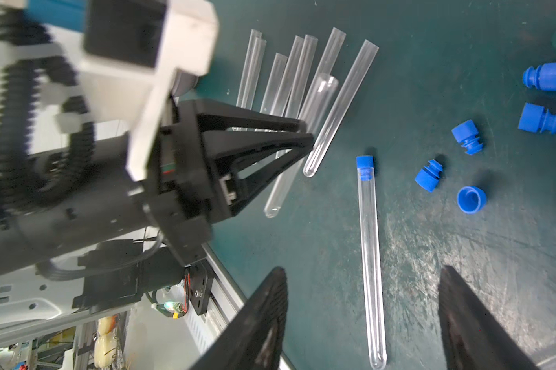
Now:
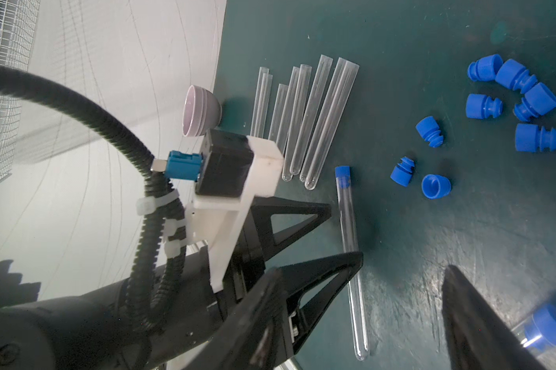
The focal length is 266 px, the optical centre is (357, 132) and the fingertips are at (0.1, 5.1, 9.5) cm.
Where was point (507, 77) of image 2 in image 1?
out of view
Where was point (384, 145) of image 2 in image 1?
[407, 142]
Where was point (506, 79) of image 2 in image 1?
out of view
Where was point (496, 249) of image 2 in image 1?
[533, 273]
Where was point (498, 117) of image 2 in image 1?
[554, 134]
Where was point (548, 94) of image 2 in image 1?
out of view
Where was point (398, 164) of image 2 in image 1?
[425, 167]
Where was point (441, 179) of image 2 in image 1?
[479, 192]
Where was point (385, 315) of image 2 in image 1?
[392, 321]
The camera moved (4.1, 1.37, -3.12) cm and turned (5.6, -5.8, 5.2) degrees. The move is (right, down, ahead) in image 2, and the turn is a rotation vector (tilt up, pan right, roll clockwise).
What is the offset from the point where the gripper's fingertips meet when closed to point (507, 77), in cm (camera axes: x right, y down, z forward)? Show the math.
Same point in image 1: out of view, so can't triangulate
Estimated depth ≈ 17.0 cm
Right of the camera ≈ 9.6 cm
Down from the camera ≈ -3.3 cm
From the fingertips = (right, down, depth) - fingertips = (9.6, -3.3, 17.0) - (0.1, 5.1, 9.5) = (9.5, -8.4, 7.5) cm
If I closed now, would that point be between the fingertips? no
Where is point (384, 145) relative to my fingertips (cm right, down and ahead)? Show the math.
Same point in image 1: (407, 142)
Lens distortion: small
With the camera's turn undone = (407, 142) rotated by (-5.6, 5.8, -5.2) degrees = (438, 163)
Parallax in x = 438 - 384 = 54 px
Pixels from centre = 438 - 357 = 81 px
Depth = (focal length * move right - pixels from centre * move ahead) / parallax = (266 * 4.1 - 81 * (-3.12)) / 54 = (1090.6 - (-252.72)) / 54 = 1343.32 / 54 = 24.9 cm
Right of the camera = (x - centre x) * depth / focal length = (384 - 357) * 24.9 / 266 = 2.5 cm
Down from the camera = (y - centre y) * depth / focal length = (145 - 132) * 24.9 / 266 = 1.2 cm
From the fingertips = (right, down, depth) - fingertips = (2.5, 1.2, 24.9) - (0.1, 5.1, 9.5) = (2.4, -3.9, 15.4) cm
If I closed now, would that point be between the fingertips? no
